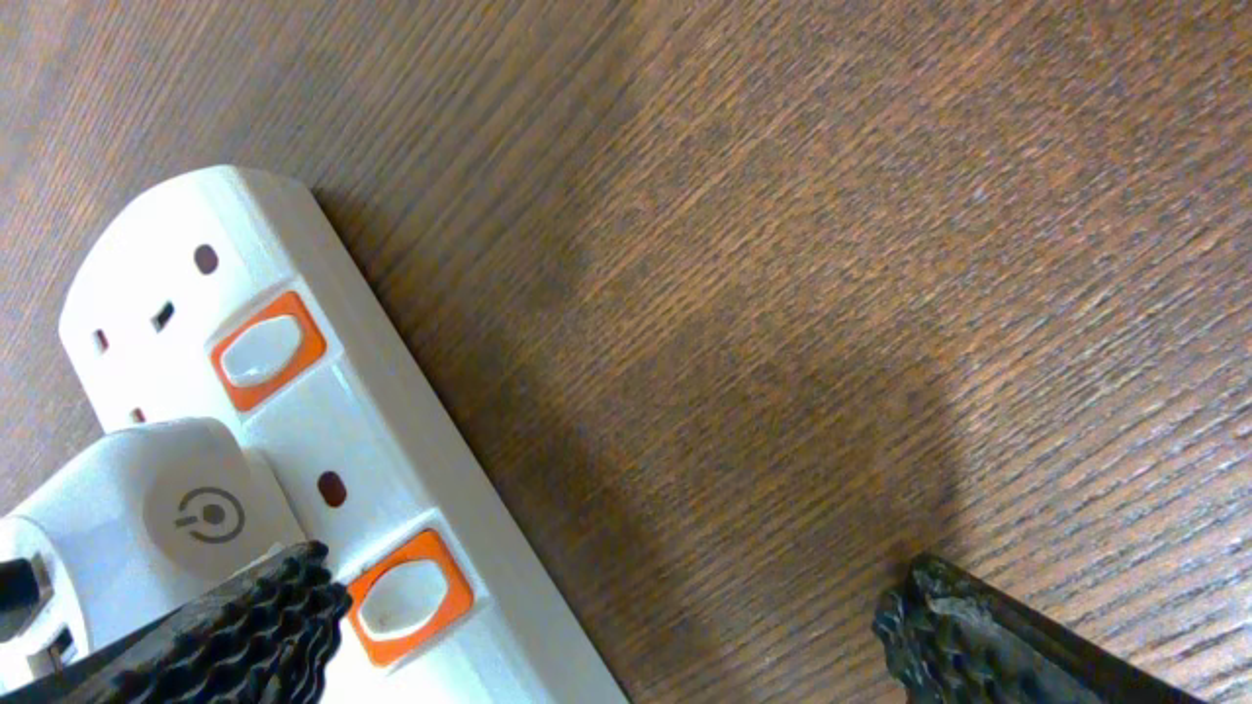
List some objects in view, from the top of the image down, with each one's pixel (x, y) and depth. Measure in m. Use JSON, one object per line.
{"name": "white power strip", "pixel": [225, 294], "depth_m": 0.129}
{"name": "white plug adapter", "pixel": [145, 521], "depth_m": 0.091}

